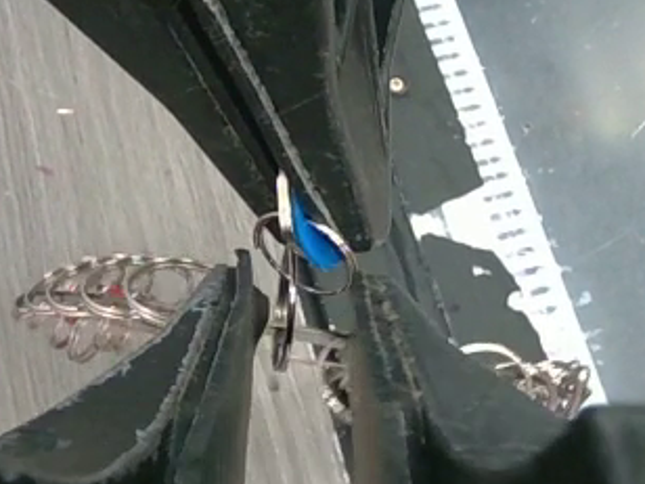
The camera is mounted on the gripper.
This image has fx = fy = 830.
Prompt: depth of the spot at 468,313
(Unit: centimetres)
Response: 43.2 cm

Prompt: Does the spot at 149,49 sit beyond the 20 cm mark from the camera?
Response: nope

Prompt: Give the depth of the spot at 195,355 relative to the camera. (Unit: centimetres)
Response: 10.2 cm

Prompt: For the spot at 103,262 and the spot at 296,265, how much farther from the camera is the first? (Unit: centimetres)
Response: 29.2 cm

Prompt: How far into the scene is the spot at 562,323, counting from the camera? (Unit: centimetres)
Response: 43.5 cm

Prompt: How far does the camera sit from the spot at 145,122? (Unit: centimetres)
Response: 44.6 cm

